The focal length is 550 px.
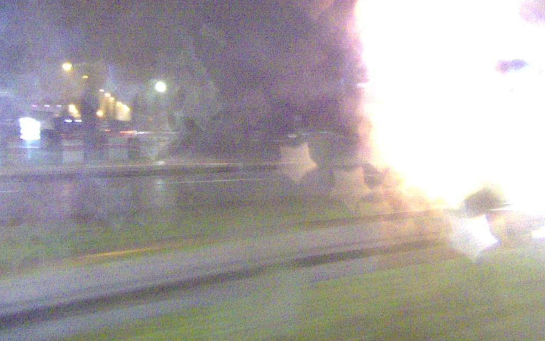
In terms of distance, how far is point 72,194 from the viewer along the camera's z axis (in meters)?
9.31

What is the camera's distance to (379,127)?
6166 centimetres

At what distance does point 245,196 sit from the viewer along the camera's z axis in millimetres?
9012

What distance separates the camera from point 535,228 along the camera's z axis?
4535 millimetres

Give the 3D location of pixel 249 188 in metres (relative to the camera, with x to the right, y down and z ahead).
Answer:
(-0.49, 0.35, 11.12)

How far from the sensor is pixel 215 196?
8.80 meters

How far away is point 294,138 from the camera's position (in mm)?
55280

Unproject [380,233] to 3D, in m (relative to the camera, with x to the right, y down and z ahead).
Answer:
(1.28, 0.71, 6.89)

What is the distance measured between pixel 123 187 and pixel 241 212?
3.68m

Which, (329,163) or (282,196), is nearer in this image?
(282,196)

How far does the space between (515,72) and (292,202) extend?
47807 mm

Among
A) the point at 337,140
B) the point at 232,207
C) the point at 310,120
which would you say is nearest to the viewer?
the point at 232,207

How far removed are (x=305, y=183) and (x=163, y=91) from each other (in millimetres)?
19721

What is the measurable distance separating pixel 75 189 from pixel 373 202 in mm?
5441

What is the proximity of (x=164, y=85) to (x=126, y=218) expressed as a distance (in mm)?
23952

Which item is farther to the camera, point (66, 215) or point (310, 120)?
point (310, 120)

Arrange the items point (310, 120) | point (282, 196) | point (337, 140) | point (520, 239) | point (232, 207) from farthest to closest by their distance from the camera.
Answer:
point (310, 120), point (337, 140), point (282, 196), point (232, 207), point (520, 239)

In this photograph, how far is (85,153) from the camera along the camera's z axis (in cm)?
2140

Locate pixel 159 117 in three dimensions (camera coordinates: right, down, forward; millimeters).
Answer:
(-6408, -2870, 30100)

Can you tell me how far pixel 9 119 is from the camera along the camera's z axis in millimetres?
22483

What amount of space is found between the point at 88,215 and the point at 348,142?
37.7 m

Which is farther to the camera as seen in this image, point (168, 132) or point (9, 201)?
point (168, 132)

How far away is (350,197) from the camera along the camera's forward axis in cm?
939
